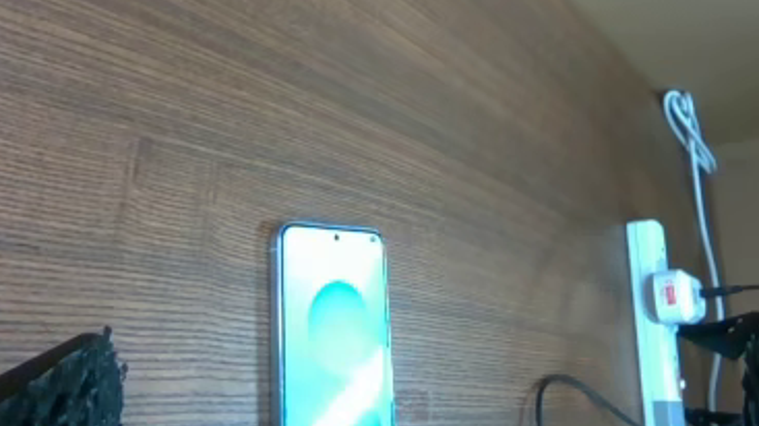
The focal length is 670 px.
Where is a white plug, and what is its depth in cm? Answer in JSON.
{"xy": [677, 288], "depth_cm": 63.0}
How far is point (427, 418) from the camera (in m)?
0.359
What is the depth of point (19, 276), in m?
0.209
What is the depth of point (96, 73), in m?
0.246
